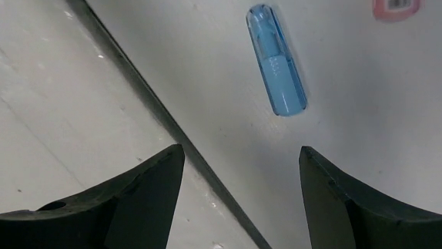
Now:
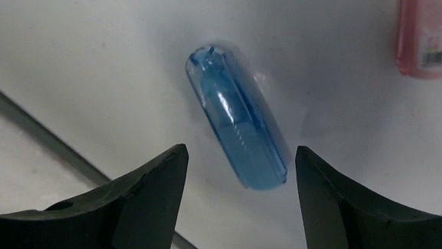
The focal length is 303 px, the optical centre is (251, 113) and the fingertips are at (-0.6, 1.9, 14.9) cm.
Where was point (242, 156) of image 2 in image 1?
[275, 84]
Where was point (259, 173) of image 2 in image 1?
[286, 99]
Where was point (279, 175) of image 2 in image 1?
[300, 101]
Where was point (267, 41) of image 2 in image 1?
[297, 1]
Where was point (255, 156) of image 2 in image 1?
[284, 84]
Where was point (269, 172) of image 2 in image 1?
[293, 98]
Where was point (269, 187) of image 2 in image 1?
[292, 113]
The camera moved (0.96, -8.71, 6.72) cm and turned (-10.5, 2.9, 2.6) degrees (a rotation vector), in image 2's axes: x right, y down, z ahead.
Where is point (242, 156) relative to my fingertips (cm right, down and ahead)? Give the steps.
Match in image 1: (275, 84)
Lens distortion: small
With the camera's turn undone = (275, 84) rotated by (10.5, -2.9, -2.6) degrees = (257, 26)
Disparity in y = 26 - 156 = -130 px
Pixels from centre = 26 - 113 = -87 px
Depth = (focal length * move down - pixels from centre * move ahead) / disparity = (303 * (-8.71) - (-87) * 6.72) / (-130) = (-2639.13 - (-584.64)) / (-130) = -2054.49 / (-130) = 15.8 cm
Right of the camera = (x - centre x) * depth / focal length = (242 - 251) * 15.8 / 303 = -0.5 cm
Down from the camera = (y - centre y) * depth / focal length = (156 - 113) * 15.8 / 303 = 2.2 cm
Offset = (right, down, depth) - fingertips = (-0.5, 2.2, 15.8) - (-0.6, 1.9, 14.9) = (0.1, 0.3, 0.9) cm
Between the fingers? yes
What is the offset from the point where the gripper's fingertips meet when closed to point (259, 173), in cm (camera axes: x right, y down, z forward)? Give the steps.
Match in image 1: (286, 99)
Lens distortion: small
With the camera's turn undone = (286, 99) rotated by (10.5, -2.9, -2.6) degrees = (269, 41)
Disparity in y = 41 - 173 = -132 px
Pixels from centre = 41 - 113 = -72 px
Depth = (focal length * move down - pixels from centre * move ahead) / disparity = (303 * (-8.71) - (-72) * 6.72) / (-132) = (-2639.13 - (-483.84)) / (-132) = -2155.29 / (-132) = 16.3 cm
Right of the camera = (x - centre x) * depth / focal length = (259 - 251) * 16.3 / 303 = 0.4 cm
Down from the camera = (y - centre y) * depth / focal length = (173 - 113) * 16.3 / 303 = 3.2 cm
Offset = (right, down, depth) - fingertips = (0.4, 3.2, 16.3) - (-0.6, 1.9, 14.9) = (1.0, 1.3, 1.4) cm
Between the fingers? no
